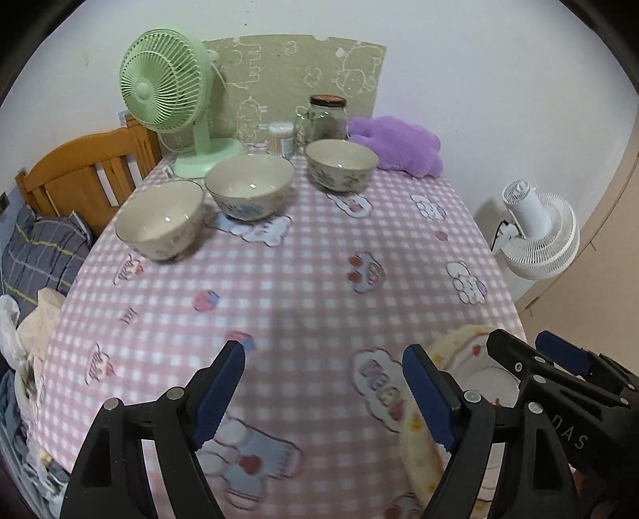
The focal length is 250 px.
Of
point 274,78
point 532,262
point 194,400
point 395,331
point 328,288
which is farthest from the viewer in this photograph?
point 532,262

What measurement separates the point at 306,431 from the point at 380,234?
275mm

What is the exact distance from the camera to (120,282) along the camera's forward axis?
0.25 metres

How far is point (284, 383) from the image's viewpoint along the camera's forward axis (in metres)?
0.21

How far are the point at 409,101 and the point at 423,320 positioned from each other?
487mm

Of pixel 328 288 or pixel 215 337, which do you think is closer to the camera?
pixel 215 337

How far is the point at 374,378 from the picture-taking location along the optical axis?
0.731 ft

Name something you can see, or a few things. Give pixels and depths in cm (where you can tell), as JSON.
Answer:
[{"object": "worktop", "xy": [304, 287], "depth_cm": 27.9}, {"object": "purple cushion", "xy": [399, 145], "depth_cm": 43.4}, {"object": "glass jar", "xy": [326, 117]}, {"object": "green fan", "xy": [168, 100], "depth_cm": 24.2}]

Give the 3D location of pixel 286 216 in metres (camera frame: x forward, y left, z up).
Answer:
(0.351, 0.052, 0.091)

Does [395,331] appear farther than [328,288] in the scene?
No

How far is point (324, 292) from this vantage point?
10.93 inches

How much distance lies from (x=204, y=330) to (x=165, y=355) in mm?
53

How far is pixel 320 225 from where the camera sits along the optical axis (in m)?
0.35

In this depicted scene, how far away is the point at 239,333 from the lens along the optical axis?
237mm

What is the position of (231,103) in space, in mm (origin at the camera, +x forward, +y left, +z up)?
(428, 207, 401)

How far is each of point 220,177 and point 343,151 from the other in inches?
8.68

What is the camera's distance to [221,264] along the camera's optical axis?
0.940 feet

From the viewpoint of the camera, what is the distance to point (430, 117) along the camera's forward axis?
1.477ft
